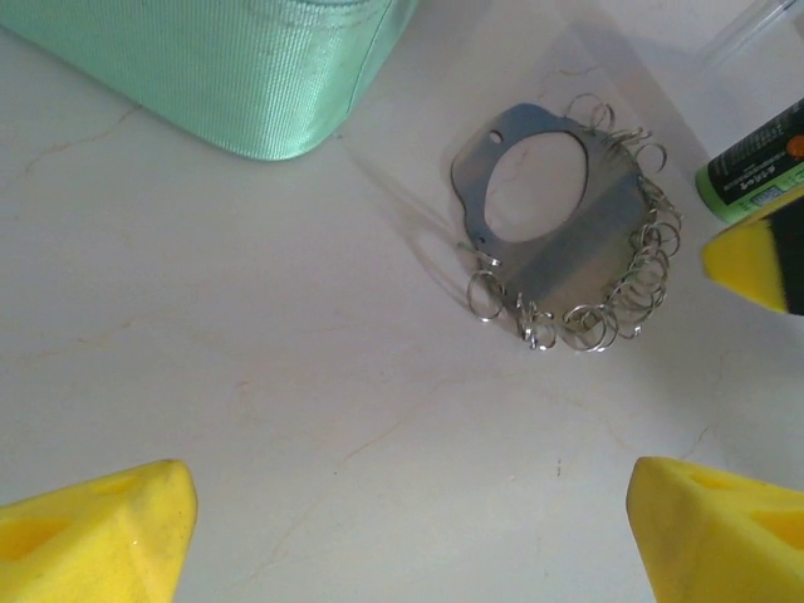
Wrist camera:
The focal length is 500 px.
In a nearest-first ordering of the pale green square lid seen at (239,69) and the green cylinder seen at (751,170) by distance from the camera, would placing the green cylinder seen at (751,170) first be correct or wrong?
Answer:
wrong
If a cloth were dragged sideways across the view toward the right, which would be the final one it met, the green cylinder seen at (751,170) or the pale green square lid seen at (239,69)?
Answer:
the green cylinder
Drawing a vertical line through the pale green square lid seen at (239,69), how many of the green cylinder seen at (751,170) and the pale green square lid seen at (239,69) lie strictly to its left in the picture: one or none?
Answer:
none
